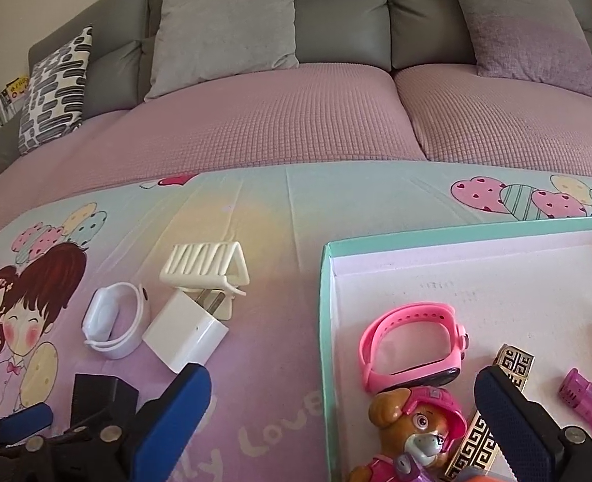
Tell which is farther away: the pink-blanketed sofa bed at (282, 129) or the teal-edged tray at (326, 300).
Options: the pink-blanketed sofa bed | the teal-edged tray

the pink-blanketed sofa bed

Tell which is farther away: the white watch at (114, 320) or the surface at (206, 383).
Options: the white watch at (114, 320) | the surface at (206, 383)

the white watch at (114, 320)

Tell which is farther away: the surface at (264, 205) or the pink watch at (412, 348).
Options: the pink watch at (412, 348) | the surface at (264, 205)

the surface at (264, 205)

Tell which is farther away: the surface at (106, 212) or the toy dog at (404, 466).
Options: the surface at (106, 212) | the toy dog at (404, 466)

the surface at (106, 212)

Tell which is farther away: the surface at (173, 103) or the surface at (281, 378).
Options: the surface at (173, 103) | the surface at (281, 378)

the surface at (173, 103)

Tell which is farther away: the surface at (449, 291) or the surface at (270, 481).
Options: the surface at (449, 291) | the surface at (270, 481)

the surface at (449, 291)

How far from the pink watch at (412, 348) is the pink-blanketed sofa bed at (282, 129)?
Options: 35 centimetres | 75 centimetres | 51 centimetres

35 centimetres

